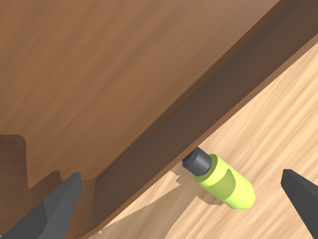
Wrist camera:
If you want to line up with the plug, is it a left or a right move?
A. right B. left
=> A.
If the end effector travels 8 millimeters straight along where it's pointed, does it stop short of the plug?
A. No B. Yes
=> B.
Seen from my wrist camera, is the plug above or below my line, and how far?
=> 15 millimeters down
